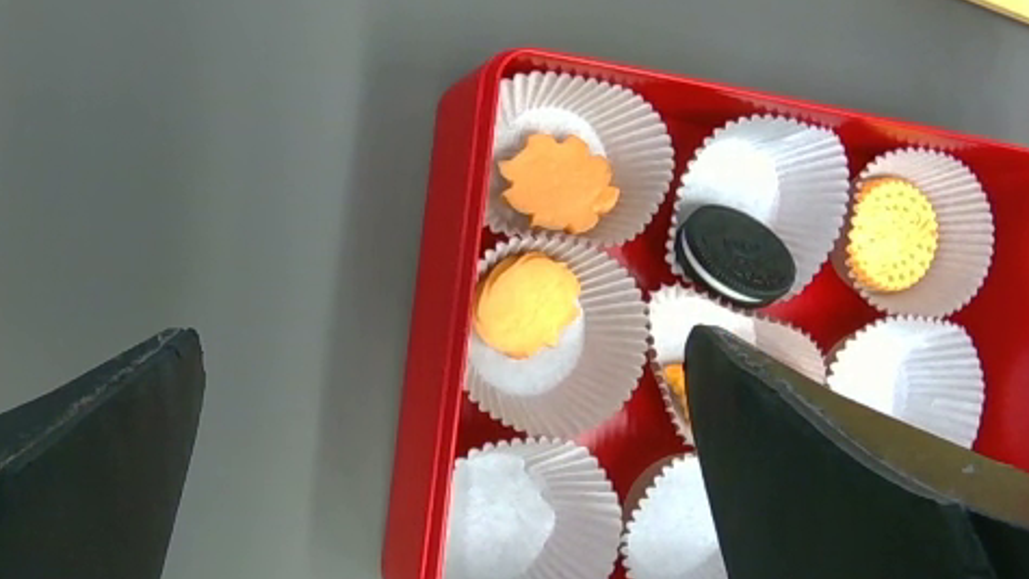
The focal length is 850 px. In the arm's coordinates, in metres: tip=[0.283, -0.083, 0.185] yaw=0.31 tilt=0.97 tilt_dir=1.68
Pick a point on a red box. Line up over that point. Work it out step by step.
Red box: at (1019, 324)
Going straight down, the gripper lands at: (321, 323)
Offset right in the picture ≈ 0.279 m
Offset up in the picture ≈ -0.003 m
Picture right, in the arm's axes = (cos(yaw), sin(yaw)) = (cos(0.31), sin(0.31)) = (0.952, 0.305)
Picture up, in the arm's axes = (-sin(yaw), cos(yaw)) = (-0.305, 0.952)
Move = offset right · picture right + offset up · picture up = 0.279 · (0.952, 0.305) + (-0.003) · (-0.305, 0.952) = (0.267, 0.082) m
Target = tip + move = (0.283, -0.083) + (0.267, 0.082) = (0.550, -0.001) m
Length of the move = √(0.267² + 0.082²) = 0.279 m
Lined up already (within 0.02 m)? 0.279 ≥ 0.02, so no
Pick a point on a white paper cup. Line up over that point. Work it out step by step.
White paper cup: at (533, 536)
Going straight down, the gripper lands at: (321, 323)
Offset right in the picture ≈ 0.080 m
Offset up in the picture ≈ -0.081 m
Picture right, in the arm's axes = (cos(yaw), sin(yaw)) = (cos(0.31), sin(0.31)) = (0.952, 0.305)
Picture up, in the arm's axes = (-sin(yaw), cos(yaw)) = (-0.305, 0.952)
Move = offset right · picture right + offset up · picture up = 0.080 · (0.952, 0.305) + (-0.081) · (-0.305, 0.952) = (0.101, -0.053) m
Target = tip + move = (0.283, -0.083) + (0.101, -0.053) = (0.384, -0.136) m
Length of the move = √(0.101² + (-0.053)²) = 0.114 m
Lined up already (within 0.02 m)? 0.114 ≥ 0.02, so no
